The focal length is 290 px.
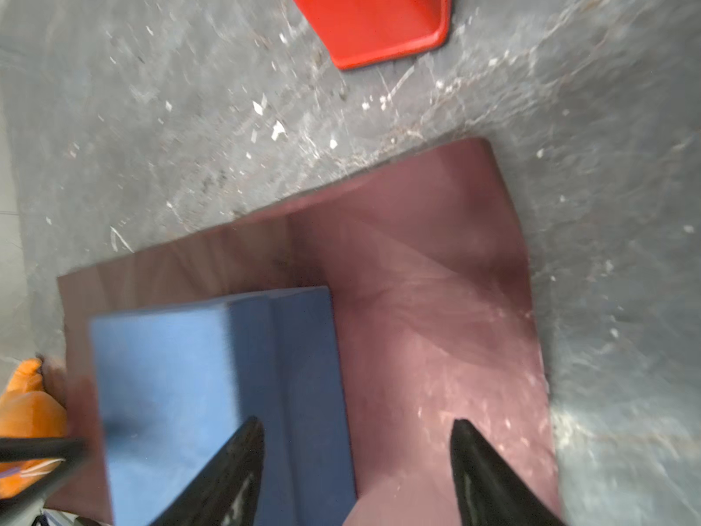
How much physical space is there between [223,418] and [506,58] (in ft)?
0.61

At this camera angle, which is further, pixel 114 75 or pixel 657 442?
pixel 114 75

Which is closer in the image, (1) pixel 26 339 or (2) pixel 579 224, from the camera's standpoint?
(2) pixel 579 224

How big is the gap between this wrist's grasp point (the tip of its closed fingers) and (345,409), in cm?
9.0

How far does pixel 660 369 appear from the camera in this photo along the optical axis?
0.11m

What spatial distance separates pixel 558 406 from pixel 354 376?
10.2 centimetres

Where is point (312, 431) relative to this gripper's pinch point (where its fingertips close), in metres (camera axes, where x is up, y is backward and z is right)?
(-0.031, -0.058, -0.021)

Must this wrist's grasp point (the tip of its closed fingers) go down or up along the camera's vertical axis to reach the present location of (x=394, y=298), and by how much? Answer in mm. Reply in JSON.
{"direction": "up", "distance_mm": 32}

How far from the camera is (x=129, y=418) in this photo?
16.8 cm

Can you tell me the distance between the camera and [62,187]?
400 mm

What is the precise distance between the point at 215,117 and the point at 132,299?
208 mm

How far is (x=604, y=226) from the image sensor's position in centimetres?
11.1

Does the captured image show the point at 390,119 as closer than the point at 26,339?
Yes

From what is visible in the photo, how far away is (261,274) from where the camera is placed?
0.21m

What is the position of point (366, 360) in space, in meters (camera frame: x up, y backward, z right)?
(-0.053, -0.172, 0.009)

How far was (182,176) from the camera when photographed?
25.5cm

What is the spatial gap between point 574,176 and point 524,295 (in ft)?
0.16

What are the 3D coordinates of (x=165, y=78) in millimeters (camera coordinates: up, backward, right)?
(149, -259, -159)

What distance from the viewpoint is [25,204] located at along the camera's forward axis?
0.49 meters

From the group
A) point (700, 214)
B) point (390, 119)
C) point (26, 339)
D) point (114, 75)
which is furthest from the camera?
point (26, 339)

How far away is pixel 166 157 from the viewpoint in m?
0.27

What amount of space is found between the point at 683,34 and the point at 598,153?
1.57 inches

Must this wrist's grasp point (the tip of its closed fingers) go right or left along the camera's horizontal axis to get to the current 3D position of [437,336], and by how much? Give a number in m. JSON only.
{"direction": "right", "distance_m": 0.042}

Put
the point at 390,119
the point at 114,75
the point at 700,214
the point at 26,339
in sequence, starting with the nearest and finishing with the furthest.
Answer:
the point at 700,214, the point at 390,119, the point at 114,75, the point at 26,339

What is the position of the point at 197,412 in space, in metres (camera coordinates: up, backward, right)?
(-0.062, -0.132, -0.067)

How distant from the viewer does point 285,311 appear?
14.6cm

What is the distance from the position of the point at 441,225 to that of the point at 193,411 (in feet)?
0.46
